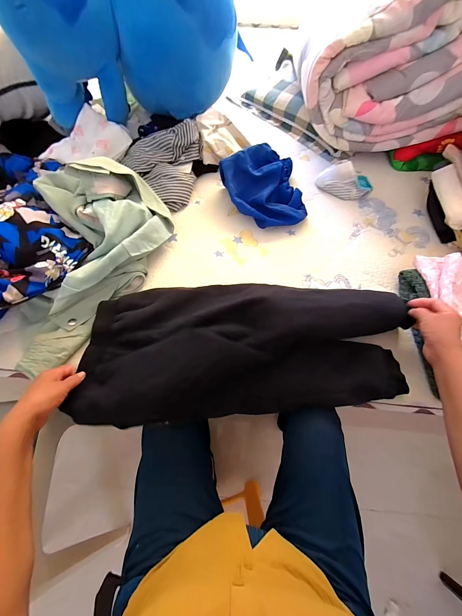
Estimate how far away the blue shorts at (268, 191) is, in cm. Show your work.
Endpoints: (251, 145), (277, 227)
Actual size ≈ 23.6 cm
Size in the image = √((277 − 251)² + (227 − 145)²) = 86 px
Focal length ≈ 230 px
Distance from the camera = focal length × actual size ÷ size in the image = 230 × 23.6 ÷ 86 = 63.1 cm
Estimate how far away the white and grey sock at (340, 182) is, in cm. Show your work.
Endpoints: (329, 166), (360, 198)
Actual size ≈ 13.2 cm
Size in the image = √((360 − 329)² + (198 − 166)²) = 45 px
Distance from the camera = focal length × actual size ÷ size in the image = 230 × 13.2 ÷ 45 = 67.5 cm
